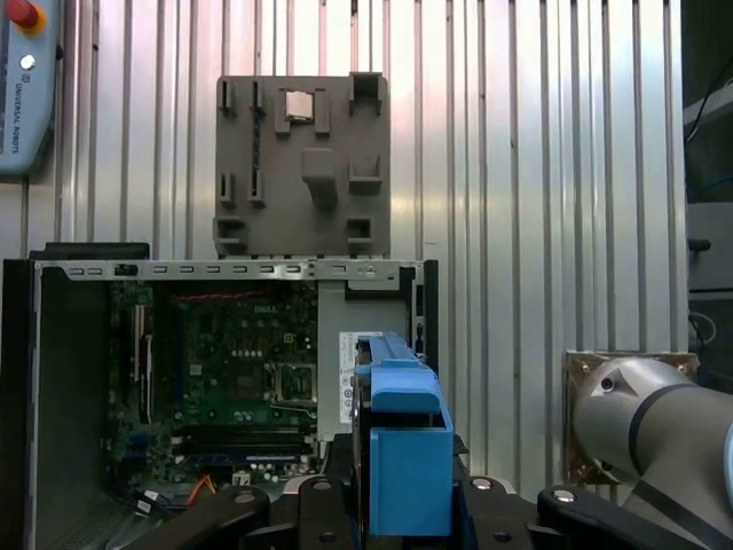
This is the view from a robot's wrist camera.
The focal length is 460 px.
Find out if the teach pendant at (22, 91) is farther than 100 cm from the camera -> No.
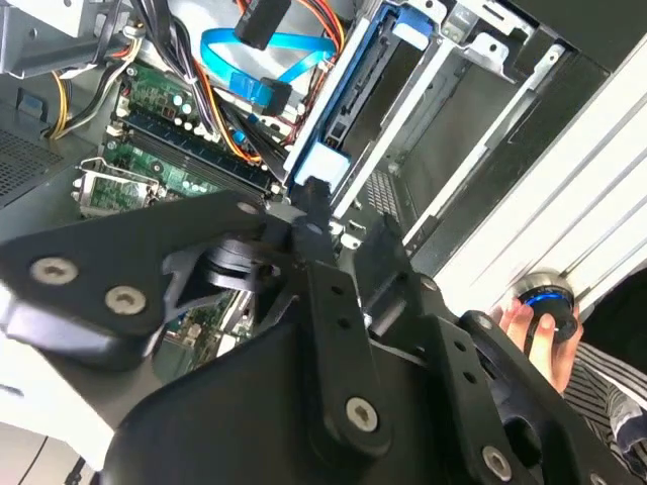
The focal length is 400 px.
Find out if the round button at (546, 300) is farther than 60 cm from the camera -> No.
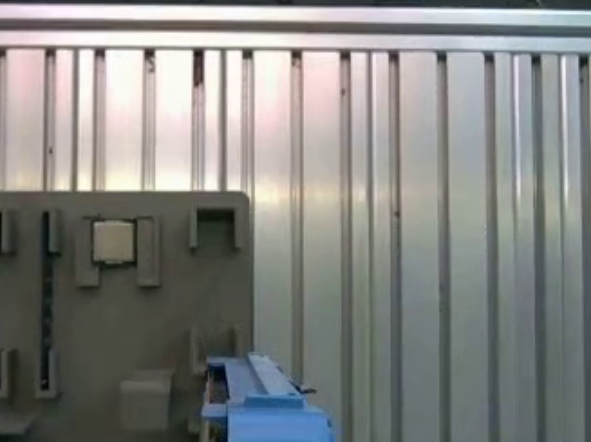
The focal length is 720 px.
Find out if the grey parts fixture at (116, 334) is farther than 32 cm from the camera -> Yes.
